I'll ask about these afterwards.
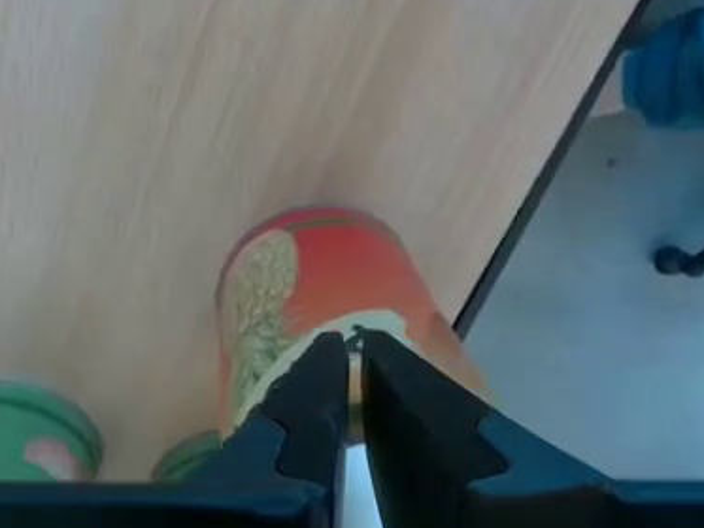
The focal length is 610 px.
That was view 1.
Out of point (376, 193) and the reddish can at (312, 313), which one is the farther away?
Point (376, 193) sits farther back.
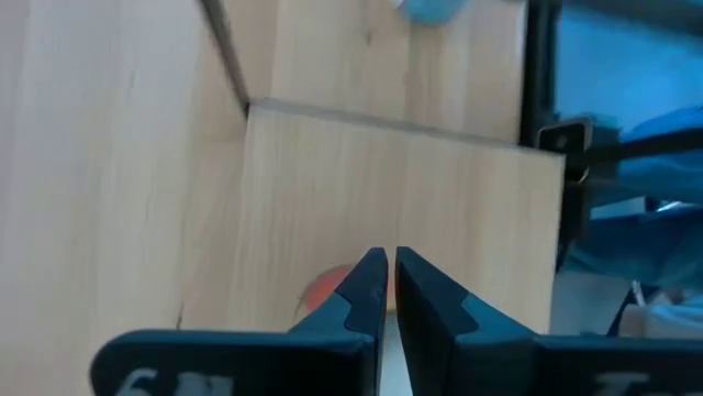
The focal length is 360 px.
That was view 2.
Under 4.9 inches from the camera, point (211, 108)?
No
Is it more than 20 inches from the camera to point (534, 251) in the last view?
No
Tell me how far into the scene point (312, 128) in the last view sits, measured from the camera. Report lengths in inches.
Depth: 7.7 inches.
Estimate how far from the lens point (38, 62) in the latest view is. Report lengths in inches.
8.2 inches or so.
